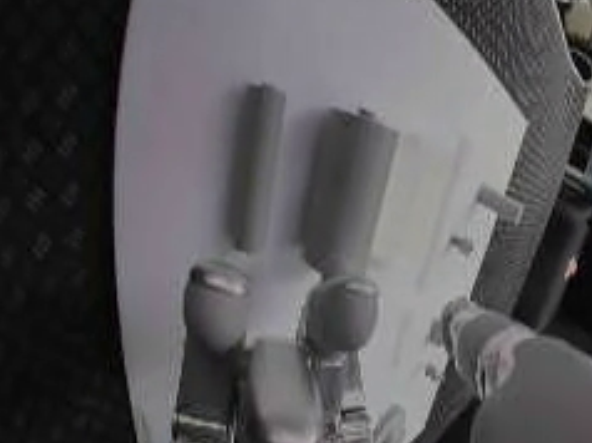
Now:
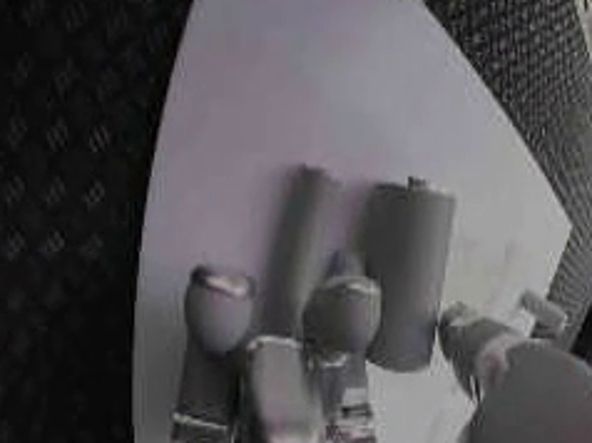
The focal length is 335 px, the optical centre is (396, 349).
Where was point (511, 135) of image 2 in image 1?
[455, 36]
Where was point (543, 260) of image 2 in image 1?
[499, 157]
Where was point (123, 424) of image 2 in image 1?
[113, 353]
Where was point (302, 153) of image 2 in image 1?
[253, 73]
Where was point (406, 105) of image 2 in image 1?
[346, 19]
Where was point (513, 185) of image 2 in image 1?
[461, 84]
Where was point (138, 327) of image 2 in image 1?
[119, 257]
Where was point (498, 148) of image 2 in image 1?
[442, 49]
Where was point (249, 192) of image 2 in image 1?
[207, 118]
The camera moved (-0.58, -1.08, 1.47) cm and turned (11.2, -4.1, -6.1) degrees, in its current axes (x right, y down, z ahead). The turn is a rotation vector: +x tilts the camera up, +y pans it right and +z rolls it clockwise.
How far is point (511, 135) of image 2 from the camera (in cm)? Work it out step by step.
Same point in image 1: (455, 36)
Lens distortion: too large to triangulate
Estimated depth ~ 19.2 cm
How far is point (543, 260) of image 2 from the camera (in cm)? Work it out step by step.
Same point in image 1: (499, 157)
Lens distortion: too large to triangulate
Estimated depth ~ 31.6 cm
